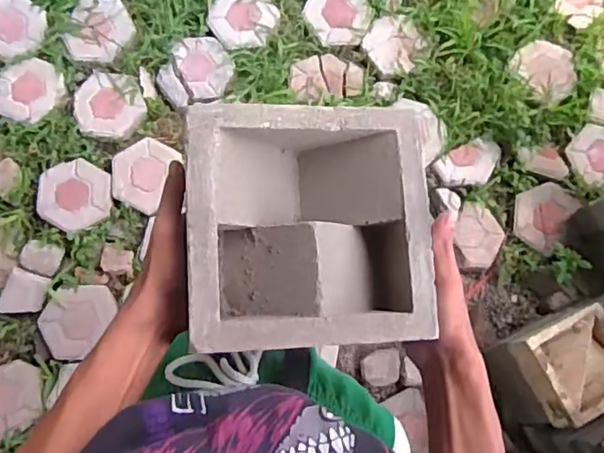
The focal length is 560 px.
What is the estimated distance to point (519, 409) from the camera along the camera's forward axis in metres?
1.516

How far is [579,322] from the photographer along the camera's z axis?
1.232m

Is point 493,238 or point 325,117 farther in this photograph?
point 493,238

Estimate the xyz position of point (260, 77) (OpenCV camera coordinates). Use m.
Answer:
(-0.120, -0.427, 1.615)

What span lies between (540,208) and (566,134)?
24.1cm

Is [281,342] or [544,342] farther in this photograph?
[544,342]

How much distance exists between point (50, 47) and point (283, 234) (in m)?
1.453

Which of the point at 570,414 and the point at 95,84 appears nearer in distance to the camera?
the point at 570,414

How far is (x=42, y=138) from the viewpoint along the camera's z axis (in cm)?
156.5

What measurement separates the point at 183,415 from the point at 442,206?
1.266 metres

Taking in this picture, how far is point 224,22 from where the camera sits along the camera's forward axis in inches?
65.00

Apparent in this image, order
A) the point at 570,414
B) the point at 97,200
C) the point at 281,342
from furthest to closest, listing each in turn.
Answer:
1. the point at 97,200
2. the point at 570,414
3. the point at 281,342

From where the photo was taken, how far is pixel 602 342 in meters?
1.227

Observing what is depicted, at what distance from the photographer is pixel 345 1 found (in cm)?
166.6

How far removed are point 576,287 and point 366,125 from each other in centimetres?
129.9

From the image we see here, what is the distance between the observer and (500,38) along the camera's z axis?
1634mm

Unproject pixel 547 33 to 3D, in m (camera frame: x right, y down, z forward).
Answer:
(0.719, -0.565, 1.650)

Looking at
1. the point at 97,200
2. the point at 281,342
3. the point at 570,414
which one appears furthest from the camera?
the point at 97,200

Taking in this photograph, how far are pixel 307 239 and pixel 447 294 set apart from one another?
0.127m

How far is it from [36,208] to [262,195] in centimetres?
125.0

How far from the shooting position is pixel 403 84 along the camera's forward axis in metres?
1.623

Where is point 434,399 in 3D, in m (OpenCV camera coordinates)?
(0.113, 0.149, 0.482)

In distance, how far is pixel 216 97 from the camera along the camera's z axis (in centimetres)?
159.7
